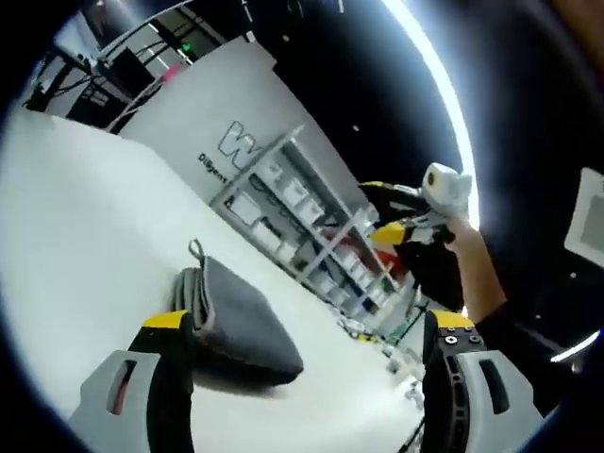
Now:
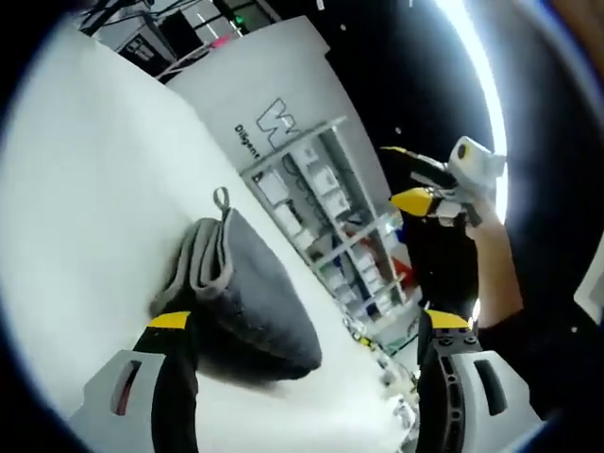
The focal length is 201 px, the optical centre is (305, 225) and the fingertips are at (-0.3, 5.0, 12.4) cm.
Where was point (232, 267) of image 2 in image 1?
[213, 309]
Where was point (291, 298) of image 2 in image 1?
[271, 321]
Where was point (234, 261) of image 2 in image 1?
[215, 304]
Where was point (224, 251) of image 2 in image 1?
[206, 297]
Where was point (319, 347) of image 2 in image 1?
[300, 356]
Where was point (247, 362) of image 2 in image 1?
[239, 372]
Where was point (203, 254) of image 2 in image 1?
[192, 302]
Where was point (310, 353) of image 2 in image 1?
[292, 361]
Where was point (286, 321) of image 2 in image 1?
[267, 341]
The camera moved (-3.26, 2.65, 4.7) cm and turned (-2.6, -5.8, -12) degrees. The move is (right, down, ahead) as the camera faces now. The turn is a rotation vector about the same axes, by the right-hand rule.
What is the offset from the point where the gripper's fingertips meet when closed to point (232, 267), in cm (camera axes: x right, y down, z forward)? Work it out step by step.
Match in image 1: (213, 309)
Lens distortion: too large to triangulate
Depth: about 12.7 cm
Right of the camera: about -5.0 cm
Down from the camera: about 2.8 cm
Offset = (right, down, depth) - fingertips = (-5.0, 2.8, 12.7) - (-0.3, 5.0, 12.4) = (-4.7, -2.2, 0.3) cm
Would the fingertips close on that exact spot? no
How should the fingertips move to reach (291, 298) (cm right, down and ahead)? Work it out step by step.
Match in image 1: (271, 321)
Lens distortion: too large to triangulate
Depth: about 22.4 cm
Right of the camera: about -1.7 cm
Down from the camera: about 8.5 cm
Offset = (right, down, depth) - fingertips = (-1.7, 8.5, 22.4) - (-0.3, 5.0, 12.4) = (-1.4, 3.5, 10.0) cm
Would the fingertips close on that exact spot? no
